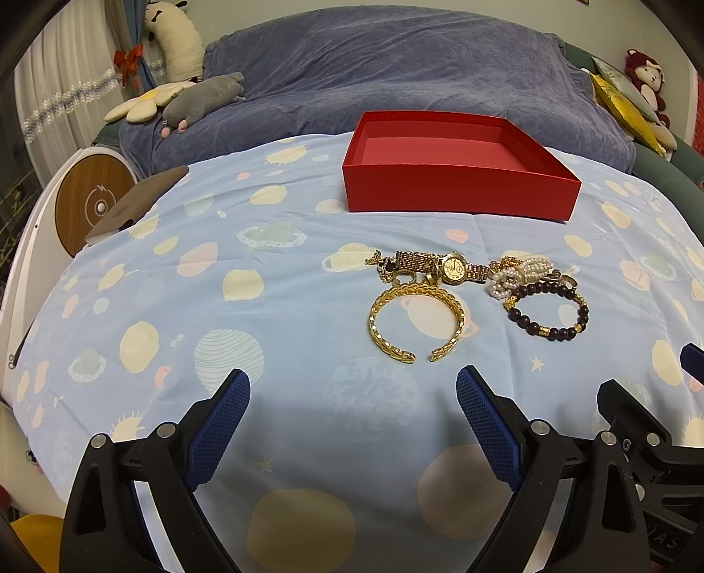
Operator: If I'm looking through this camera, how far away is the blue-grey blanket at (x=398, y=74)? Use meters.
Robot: 0.912 meters
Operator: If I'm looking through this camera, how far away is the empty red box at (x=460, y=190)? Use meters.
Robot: 0.226 meters
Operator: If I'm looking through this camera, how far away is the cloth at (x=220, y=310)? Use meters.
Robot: 0.189 meters
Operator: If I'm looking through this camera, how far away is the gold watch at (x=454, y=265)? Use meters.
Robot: 0.187 meters
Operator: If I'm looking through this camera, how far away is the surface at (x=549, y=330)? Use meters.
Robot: 0.144 meters
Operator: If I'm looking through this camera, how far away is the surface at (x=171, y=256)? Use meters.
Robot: 0.248 meters
